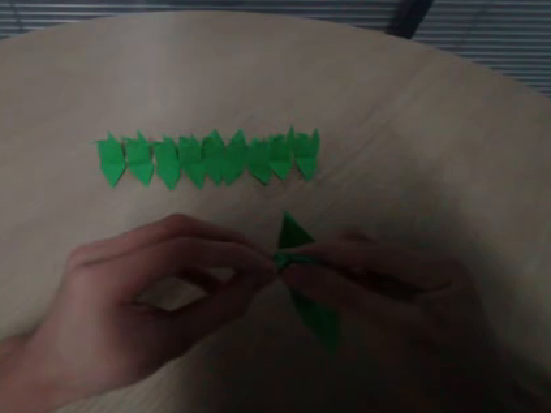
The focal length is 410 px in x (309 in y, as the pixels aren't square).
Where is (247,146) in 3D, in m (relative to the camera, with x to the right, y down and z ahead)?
(-0.029, -0.078, 0.402)

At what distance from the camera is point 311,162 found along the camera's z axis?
16.79 inches

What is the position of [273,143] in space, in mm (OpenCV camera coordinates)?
(-3, -83, 406)

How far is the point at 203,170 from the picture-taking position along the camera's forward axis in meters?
0.39

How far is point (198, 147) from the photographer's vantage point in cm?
38.8

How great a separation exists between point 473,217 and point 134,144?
321 millimetres

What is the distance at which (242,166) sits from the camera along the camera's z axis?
399 millimetres

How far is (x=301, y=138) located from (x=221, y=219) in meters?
0.14

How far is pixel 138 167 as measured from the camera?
1.218ft

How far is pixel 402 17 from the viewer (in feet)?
3.29

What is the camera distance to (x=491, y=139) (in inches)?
19.85

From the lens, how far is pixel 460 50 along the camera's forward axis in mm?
1106

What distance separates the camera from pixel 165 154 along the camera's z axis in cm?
38.0

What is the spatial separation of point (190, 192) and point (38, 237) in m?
0.14

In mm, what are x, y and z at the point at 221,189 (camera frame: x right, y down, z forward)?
(-51, -21, 384)
